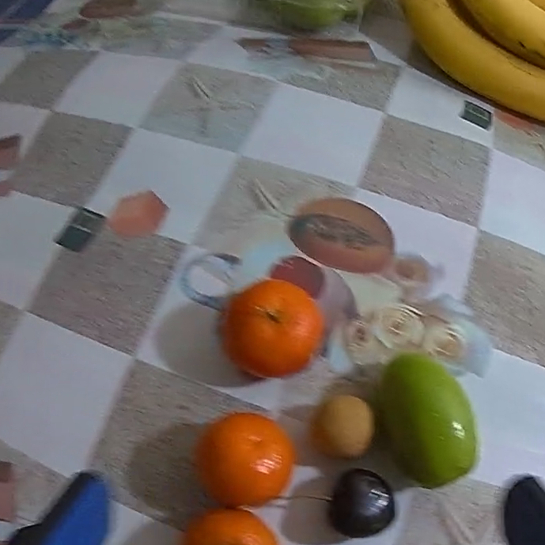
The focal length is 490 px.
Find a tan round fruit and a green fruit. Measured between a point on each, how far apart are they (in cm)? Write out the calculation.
Tan round fruit: at (343, 419), depth ≈ 18.0 cm
Green fruit: at (422, 405), depth ≈ 17.2 cm
Offset in the image plane ≈ 2.9 cm
Depth offset = 18.0 − 17.2 = 0.8 cm
Straight-line distance = √(offset in the image plane² + depth offset²) = √(2.9² + 0.8²) = 3.0 cm
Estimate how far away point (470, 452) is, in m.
0.17
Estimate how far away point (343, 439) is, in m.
0.18
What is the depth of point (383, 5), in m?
0.30
